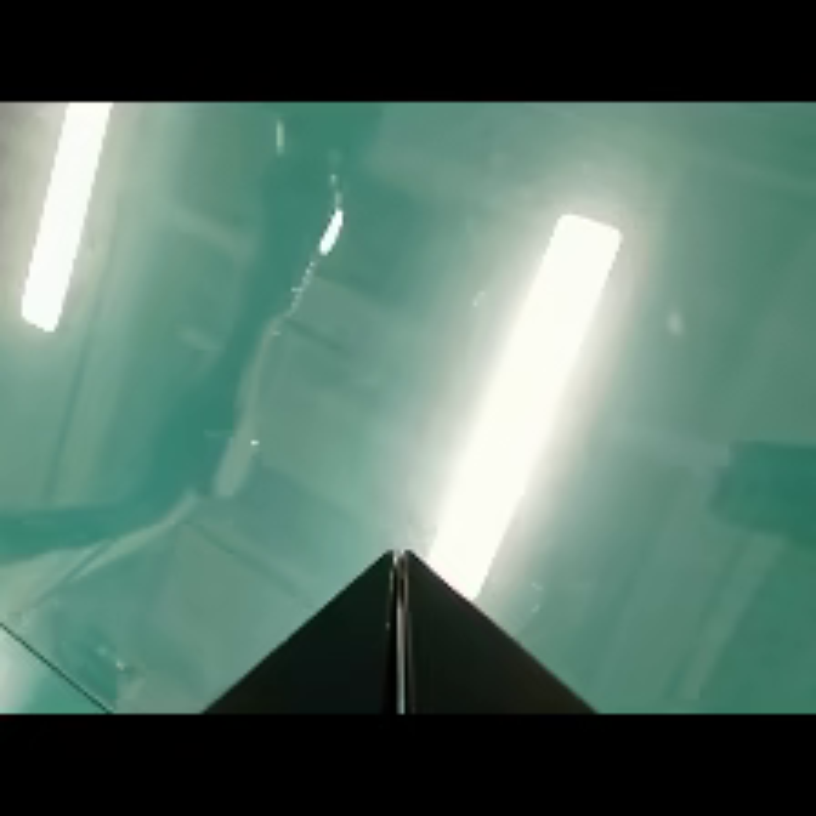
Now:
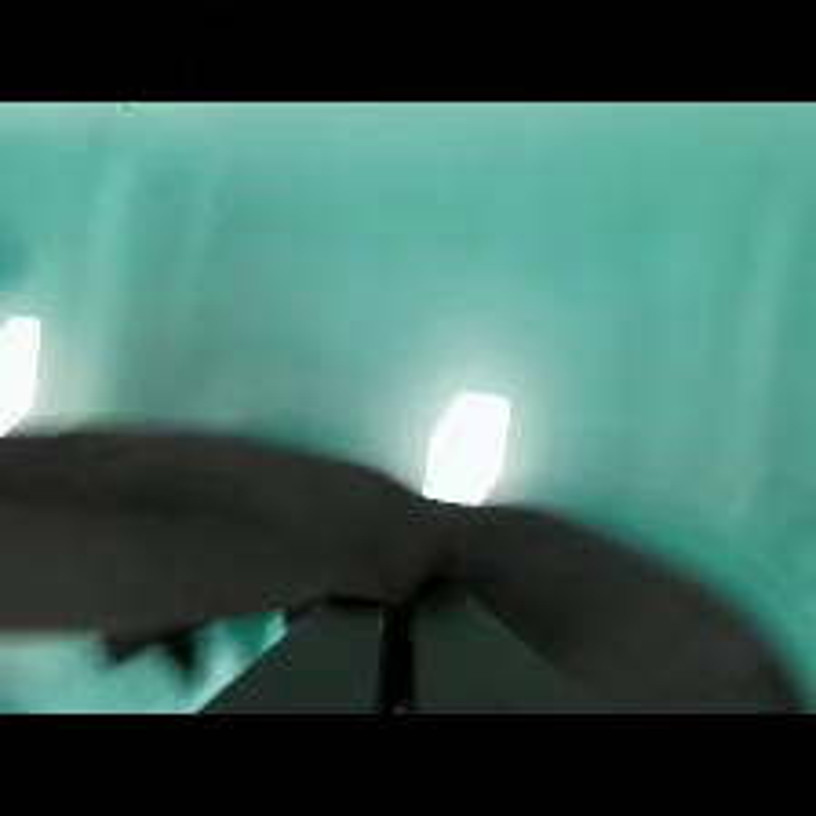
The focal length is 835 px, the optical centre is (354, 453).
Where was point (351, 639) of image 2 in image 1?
on the gripper
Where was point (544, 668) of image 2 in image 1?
on the gripper
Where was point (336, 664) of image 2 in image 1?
on the gripper
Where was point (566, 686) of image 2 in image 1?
on the gripper
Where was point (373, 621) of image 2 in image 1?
on the gripper
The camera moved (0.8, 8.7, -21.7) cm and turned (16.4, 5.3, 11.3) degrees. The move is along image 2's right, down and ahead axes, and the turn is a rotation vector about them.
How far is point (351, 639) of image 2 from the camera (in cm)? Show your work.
In image 1: it moves with the camera, so can't triangulate
Estimated depth ~ 12.6 cm
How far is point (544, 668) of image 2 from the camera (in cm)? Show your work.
In image 1: it moves with the camera, so can't triangulate
Estimated depth ~ 11.7 cm
